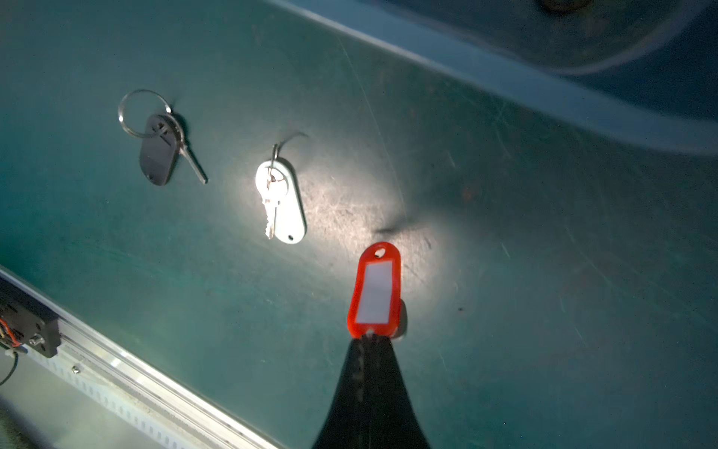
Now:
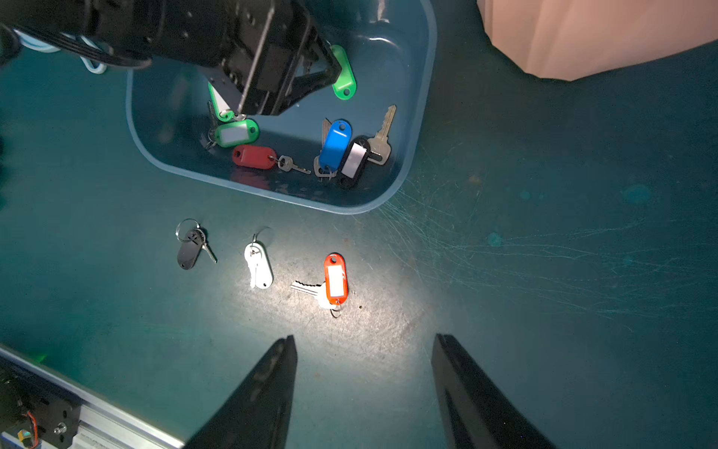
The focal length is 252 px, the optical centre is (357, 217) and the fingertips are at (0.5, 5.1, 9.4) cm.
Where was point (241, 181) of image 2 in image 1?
out of view
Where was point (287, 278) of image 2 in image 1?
[332, 235]
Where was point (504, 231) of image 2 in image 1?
out of view
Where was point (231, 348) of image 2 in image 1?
[239, 308]
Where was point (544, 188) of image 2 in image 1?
out of view
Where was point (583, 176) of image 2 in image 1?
out of view
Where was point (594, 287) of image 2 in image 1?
out of view
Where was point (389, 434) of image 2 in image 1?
out of view
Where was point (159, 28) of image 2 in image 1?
out of view
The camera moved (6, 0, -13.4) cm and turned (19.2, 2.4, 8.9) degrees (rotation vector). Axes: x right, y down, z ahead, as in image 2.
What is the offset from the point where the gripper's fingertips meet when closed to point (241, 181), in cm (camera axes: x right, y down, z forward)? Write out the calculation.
Match in image 1: out of view, so can't triangulate
Depth ≈ 21.2 cm
Right of the camera = (x - centre x) × depth / focal length = (241 - 357) × 21.2 / 252 = -9.8 cm
Down from the camera = (y - centre y) × depth / focal length = (181 - 217) × 21.2 / 252 = -3.0 cm
Offset = (right, down, depth) - fingertips = (-9.8, -3.0, 21.2) - (0.5, 5.1, 9.4) = (-10.3, -8.1, 11.8) cm
Between the fingers? no
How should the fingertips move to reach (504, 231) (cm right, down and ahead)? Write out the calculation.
Match in image 1: out of view, so can't triangulate
Depth ≈ 23.4 cm
Right of the camera = (x - centre x) × depth / focal length = (504 - 357) × 23.4 / 252 = 13.6 cm
Down from the camera = (y - centre y) × depth / focal length = (231 - 217) × 23.4 / 252 = 1.3 cm
Offset = (right, down, depth) - fingertips = (13.6, 1.3, 23.4) - (0.5, 5.1, 9.4) = (13.1, -3.8, 14.0) cm
Between the fingers? no
